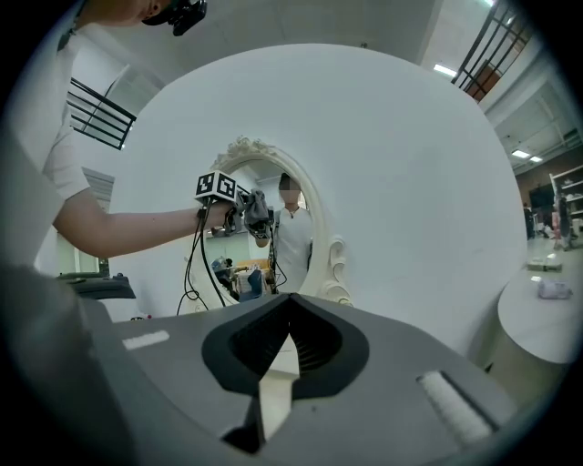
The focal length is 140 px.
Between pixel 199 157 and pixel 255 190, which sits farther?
pixel 199 157

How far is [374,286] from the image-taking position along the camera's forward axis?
1.178 ft

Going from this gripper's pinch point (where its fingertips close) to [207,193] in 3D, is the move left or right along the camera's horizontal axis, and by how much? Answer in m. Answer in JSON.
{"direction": "left", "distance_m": 0.183}

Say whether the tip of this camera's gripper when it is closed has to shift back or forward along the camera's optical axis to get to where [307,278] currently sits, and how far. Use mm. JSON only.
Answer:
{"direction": "forward", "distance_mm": 299}

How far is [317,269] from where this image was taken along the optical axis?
0.388 metres

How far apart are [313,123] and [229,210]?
43.8cm

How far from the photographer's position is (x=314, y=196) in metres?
0.402

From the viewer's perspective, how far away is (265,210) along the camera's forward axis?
0.464 metres

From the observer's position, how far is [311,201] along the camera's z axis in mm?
403

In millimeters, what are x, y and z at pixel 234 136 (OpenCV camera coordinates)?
(-242, -393, 495)

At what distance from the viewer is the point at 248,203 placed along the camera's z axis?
416 mm

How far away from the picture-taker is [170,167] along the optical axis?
573 millimetres

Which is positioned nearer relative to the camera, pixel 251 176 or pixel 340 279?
pixel 340 279

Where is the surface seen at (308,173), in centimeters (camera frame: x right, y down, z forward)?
(5.3, -17.9, 41.8)

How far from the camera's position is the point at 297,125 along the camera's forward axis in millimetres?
447

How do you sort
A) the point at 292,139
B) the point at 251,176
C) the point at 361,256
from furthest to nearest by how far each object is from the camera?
the point at 251,176
the point at 292,139
the point at 361,256

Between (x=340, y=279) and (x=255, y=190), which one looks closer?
(x=340, y=279)

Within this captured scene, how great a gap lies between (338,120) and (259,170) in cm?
36.0

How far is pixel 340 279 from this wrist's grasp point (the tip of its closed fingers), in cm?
32.6

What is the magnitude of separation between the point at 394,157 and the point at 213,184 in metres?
0.558

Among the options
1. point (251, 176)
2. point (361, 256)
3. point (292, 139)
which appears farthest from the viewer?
point (251, 176)

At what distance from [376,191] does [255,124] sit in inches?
21.05

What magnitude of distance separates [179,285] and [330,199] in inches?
28.55

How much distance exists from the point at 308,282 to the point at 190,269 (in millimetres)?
476

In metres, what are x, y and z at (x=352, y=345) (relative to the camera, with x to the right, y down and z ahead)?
(0.026, 0.049, 0.046)

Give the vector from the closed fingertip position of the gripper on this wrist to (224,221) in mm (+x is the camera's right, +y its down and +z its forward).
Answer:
(-170, -74, 236)

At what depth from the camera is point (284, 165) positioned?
43.3cm
